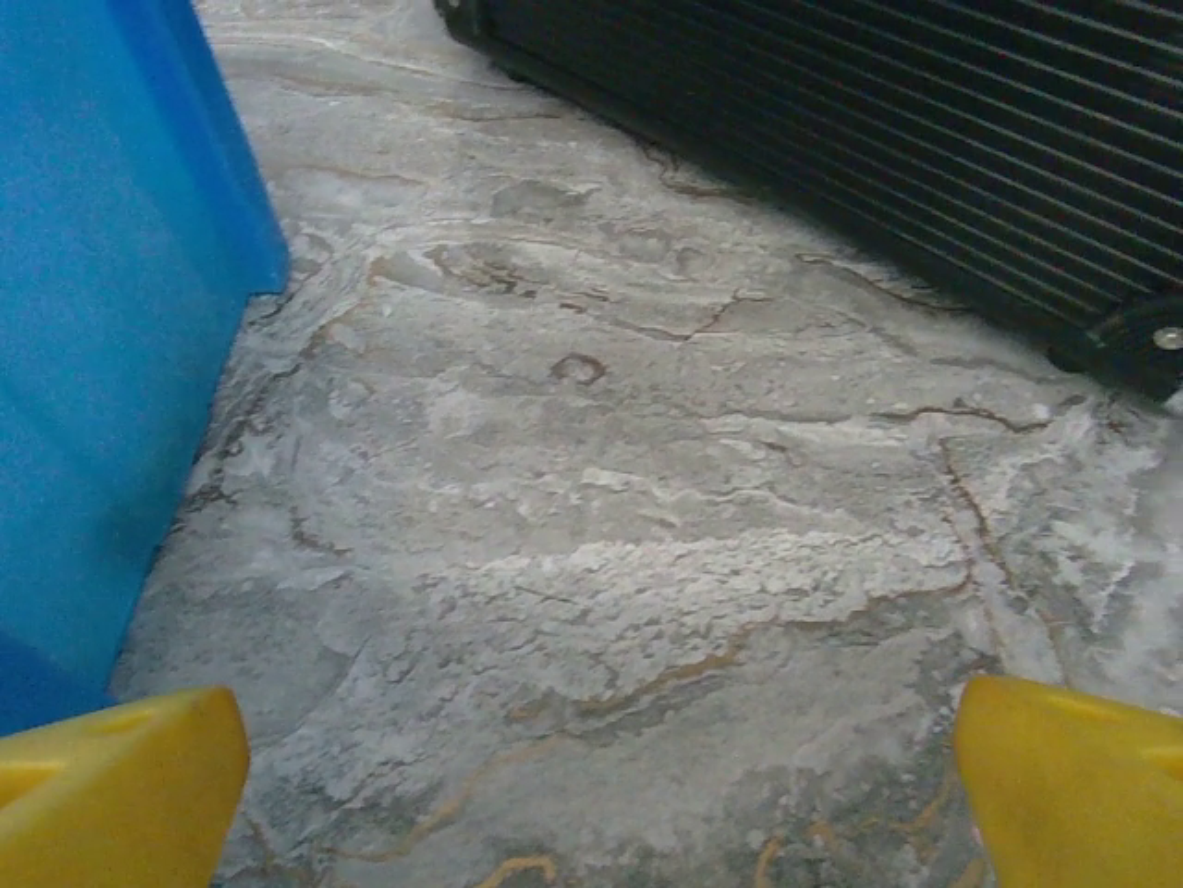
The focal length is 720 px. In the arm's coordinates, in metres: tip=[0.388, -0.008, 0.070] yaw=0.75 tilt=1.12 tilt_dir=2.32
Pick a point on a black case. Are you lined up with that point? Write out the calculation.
Black case: at (995, 143)
Where the gripper would land, going straight down: (601, 810)
Offset right in the image ≈ 0.095 m
Offset up in the image ≈ 0.130 m
Image right, in the arm's axes = (cos(yaw), sin(yaw)) = (cos(0.75), sin(0.75)) = (0.732, 0.682)
Image up, in the arm's axes = (-sin(yaw), cos(yaw)) = (-0.682, 0.732)
Move = offset right · image right + offset up · image up = 0.095 · (0.732, 0.682) + 0.130 · (-0.682, 0.732) = (-0.019, 0.160) m
Target = tip + move = (0.388, -0.008) + (-0.019, 0.160) = (0.369, 0.152) m
Length of the move = √((-0.019)² + 0.160²) = 0.161 m
Lined up (within 0.02 m)? 0.161 ≥ 0.02, so no
